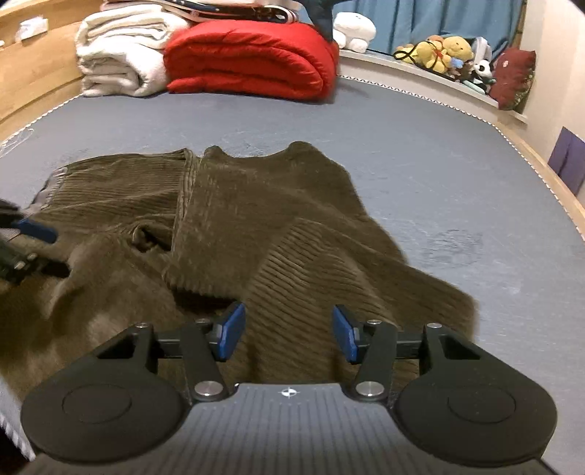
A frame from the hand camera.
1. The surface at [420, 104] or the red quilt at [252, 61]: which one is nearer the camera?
Closer: the red quilt at [252, 61]
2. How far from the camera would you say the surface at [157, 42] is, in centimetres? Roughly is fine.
Looks like 68 cm.
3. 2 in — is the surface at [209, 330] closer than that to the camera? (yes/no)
no
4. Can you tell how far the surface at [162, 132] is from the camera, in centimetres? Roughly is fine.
54 cm, roughly.
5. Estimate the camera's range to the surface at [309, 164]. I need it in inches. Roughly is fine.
The surface at [309, 164] sits about 16 in away.
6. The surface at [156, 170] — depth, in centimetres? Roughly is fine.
Close to 41 cm.
